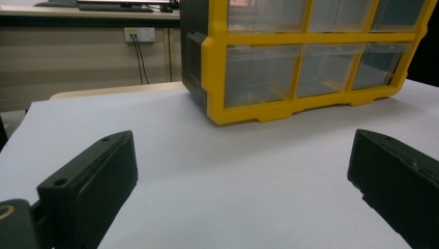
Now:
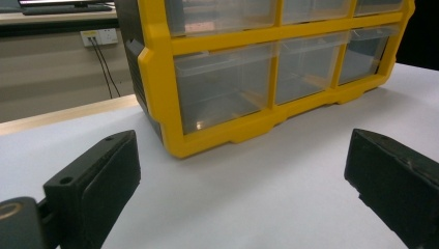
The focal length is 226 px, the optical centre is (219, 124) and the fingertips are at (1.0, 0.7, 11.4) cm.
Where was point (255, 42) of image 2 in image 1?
[285, 42]
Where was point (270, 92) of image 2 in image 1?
[292, 86]
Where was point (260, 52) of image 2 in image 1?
[289, 51]
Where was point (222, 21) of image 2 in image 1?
[260, 26]
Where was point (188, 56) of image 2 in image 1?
[236, 46]
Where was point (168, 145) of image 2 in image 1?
[211, 112]
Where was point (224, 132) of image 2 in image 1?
[253, 110]
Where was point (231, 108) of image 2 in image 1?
[259, 95]
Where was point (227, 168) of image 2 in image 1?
[253, 137]
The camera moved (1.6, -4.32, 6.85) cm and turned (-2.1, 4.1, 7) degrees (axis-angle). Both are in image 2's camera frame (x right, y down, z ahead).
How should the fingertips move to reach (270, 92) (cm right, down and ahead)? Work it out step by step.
Match in image 1: (292, 86)
Lens distortion: small, but there's too little parallax to triangulate reliably
Estimated depth ≈ 26.9 cm
Right of the camera = (x − centre x) × depth ÷ focal length = (270 − 219) × 26.9 ÷ 226 = 6.1 cm
Down from the camera = (y − centre y) × depth ÷ focal length = (92 − 124) × 26.9 ÷ 226 = -3.8 cm
Offset = (right, down, depth) − fingertips = (6.1, -3.8, 26.9) − (1.0, 0.7, 11.4) = (5.1, -4.5, 15.5) cm
Is that point where the fingertips would close? no
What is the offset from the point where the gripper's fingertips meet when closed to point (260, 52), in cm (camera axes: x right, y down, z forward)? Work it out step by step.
Match in image 1: (289, 51)
Lens distortion: small
With the camera's turn undone = (289, 51) rotated by (2.1, -4.1, -7) degrees = (263, 36)
Disparity in y = 36 − 52 = -16 px
Pixels from centre = 36 − 124 = -88 px
Depth = (focal length × move down − pixels from centre × move ahead) ÷ disparity = (226 × (-4.32) − (-88) × 6.85) ÷ (-16) = (-976.32 − (-602.8)) ÷ (-16) = -373.52 ÷ (-16) = 23.3 cm
Right of the camera = (x − centre x) × depth ÷ focal length = (260 − 219) × 23.3 ÷ 226 = 4.2 cm
Down from the camera = (y − centre y) × depth ÷ focal length = (52 − 124) × 23.3 ÷ 226 = -7.4 cm
Offset = (right, down, depth) − fingertips = (4.2, -7.4, 23.3) − (1.0, 0.7, 11.4) = (3.2, -8.1, 11.9) cm
Is that point where the fingertips would close? no
